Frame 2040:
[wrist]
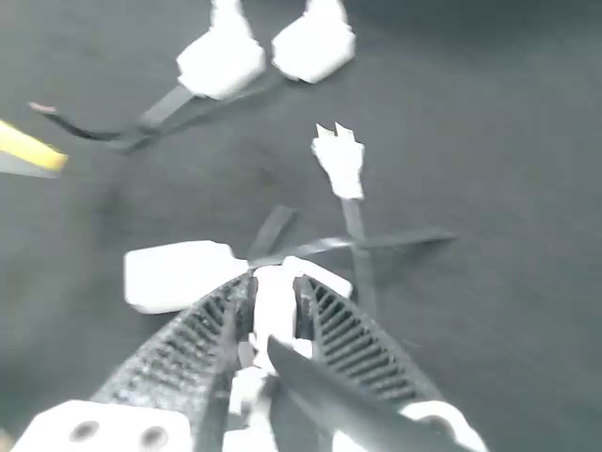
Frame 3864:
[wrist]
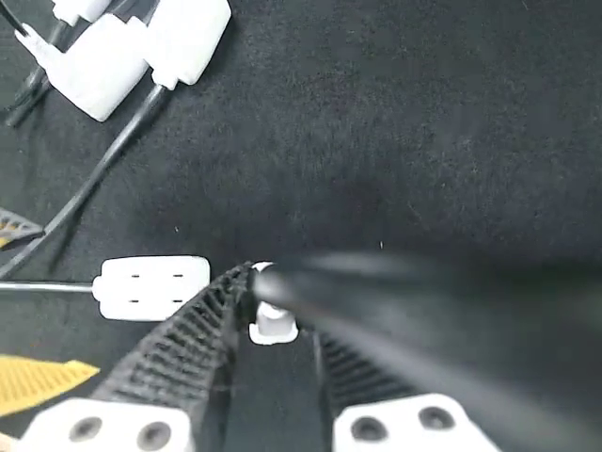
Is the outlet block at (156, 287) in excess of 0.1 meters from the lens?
Yes.

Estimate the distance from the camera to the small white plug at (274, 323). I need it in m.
Roughly 0.121 meters.

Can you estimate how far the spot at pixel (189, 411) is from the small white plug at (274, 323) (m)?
Just about 0.045 meters.

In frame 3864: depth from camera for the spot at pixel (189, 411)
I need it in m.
Somewhere near 0.078 meters.

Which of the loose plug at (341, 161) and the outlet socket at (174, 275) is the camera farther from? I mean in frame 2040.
The loose plug is more distant.

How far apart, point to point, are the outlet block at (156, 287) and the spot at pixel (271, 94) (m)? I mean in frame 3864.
Approximately 0.114 meters.

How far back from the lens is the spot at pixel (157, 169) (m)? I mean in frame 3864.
0.229 meters or so.

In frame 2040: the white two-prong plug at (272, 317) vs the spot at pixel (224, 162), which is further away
The spot at pixel (224, 162) is farther.

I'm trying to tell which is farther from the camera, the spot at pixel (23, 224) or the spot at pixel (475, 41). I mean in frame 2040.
The spot at pixel (475, 41) is deeper.

